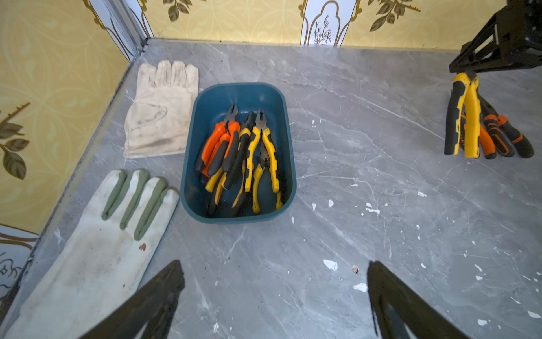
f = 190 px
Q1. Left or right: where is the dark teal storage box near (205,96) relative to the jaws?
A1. Left

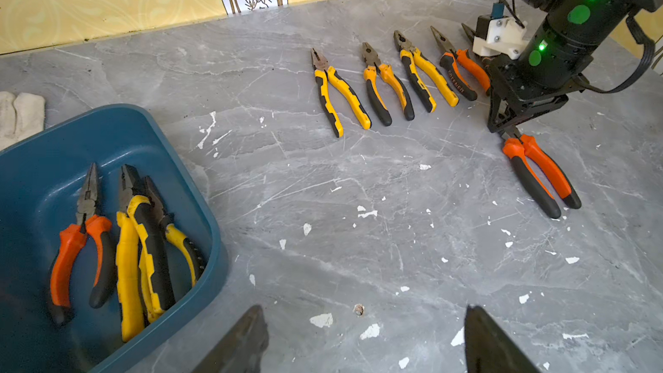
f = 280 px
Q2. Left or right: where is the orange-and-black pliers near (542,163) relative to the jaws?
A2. Right

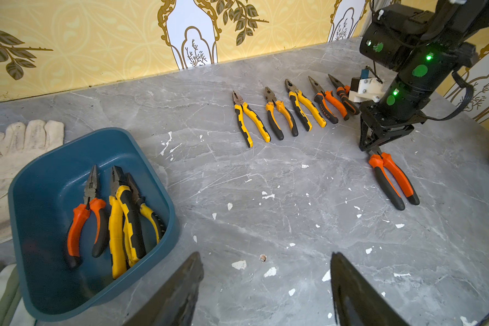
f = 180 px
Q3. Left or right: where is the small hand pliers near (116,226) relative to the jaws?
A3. Left

